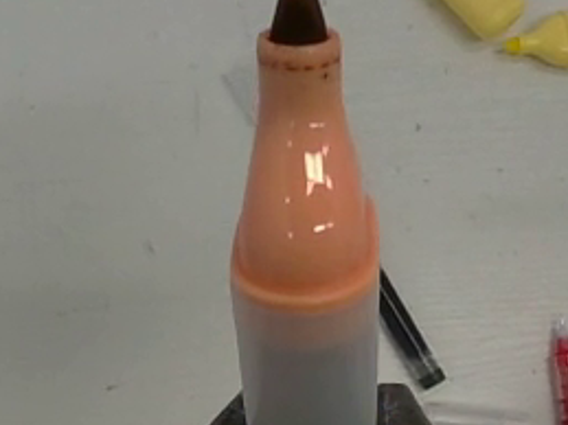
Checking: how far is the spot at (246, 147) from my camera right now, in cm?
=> roughly 33.3 centimeters
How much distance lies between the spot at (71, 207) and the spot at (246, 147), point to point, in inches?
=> roughly 2.7 inches
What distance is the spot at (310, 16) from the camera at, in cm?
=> roughly 8.1 centimeters
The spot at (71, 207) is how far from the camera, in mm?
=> roughly 324 millimeters
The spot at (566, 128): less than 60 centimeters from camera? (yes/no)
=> yes
